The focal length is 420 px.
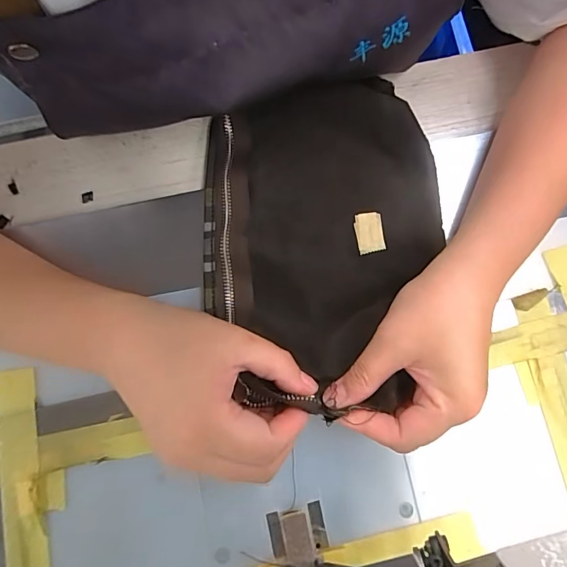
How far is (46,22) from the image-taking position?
0.196m

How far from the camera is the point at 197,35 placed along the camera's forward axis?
0.759 feet

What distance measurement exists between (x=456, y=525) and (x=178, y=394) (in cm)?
19.3

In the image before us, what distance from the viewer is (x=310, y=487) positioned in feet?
0.916

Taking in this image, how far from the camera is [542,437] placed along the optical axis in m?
0.267

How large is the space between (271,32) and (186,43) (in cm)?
4.7

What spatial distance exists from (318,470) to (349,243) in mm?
149

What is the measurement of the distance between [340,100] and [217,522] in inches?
11.53

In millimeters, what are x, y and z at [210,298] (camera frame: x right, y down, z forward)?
(-47, 9, 289)

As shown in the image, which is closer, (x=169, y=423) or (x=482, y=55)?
(x=169, y=423)

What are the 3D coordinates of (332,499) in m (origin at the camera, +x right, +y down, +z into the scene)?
(0.032, 0.136, 0.278)

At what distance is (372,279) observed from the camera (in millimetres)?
279

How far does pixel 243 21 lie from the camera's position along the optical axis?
229 mm

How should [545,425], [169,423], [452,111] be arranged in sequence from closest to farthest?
[169,423] < [545,425] < [452,111]

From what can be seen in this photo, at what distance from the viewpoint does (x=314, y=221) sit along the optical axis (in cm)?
29.5

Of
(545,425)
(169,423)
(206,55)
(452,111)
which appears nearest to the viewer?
(169,423)

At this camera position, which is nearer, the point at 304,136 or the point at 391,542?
the point at 391,542

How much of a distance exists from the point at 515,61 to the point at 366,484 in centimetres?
32.7

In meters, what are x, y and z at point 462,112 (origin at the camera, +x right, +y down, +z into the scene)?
(0.138, -0.132, 0.306)

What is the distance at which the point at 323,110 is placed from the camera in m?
0.301

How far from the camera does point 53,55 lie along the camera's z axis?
21.5cm

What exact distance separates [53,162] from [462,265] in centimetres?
29.8

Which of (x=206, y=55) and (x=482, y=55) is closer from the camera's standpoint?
(x=206, y=55)
